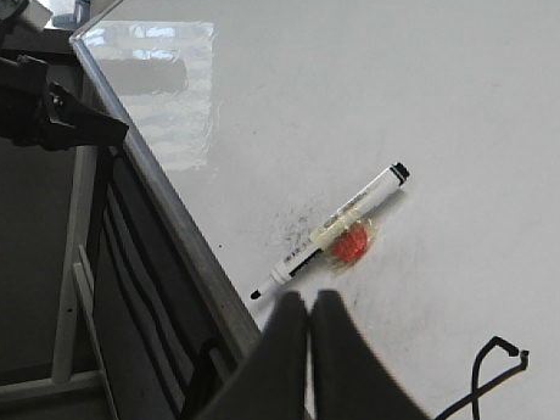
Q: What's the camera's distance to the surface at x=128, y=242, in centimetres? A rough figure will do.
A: Around 78 cm
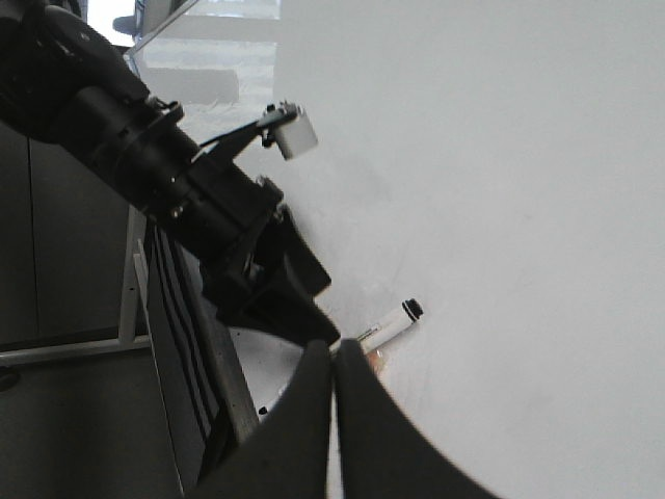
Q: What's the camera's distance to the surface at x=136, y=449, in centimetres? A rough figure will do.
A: Around 121 cm
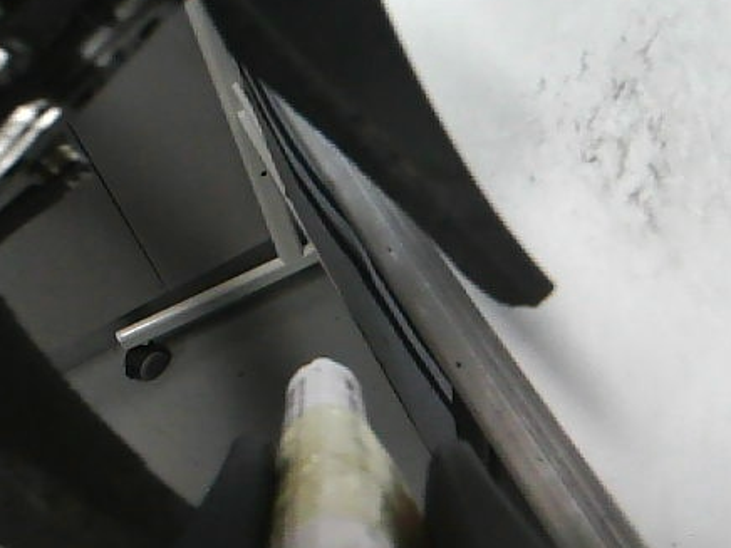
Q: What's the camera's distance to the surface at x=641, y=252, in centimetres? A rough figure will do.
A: Around 20 cm
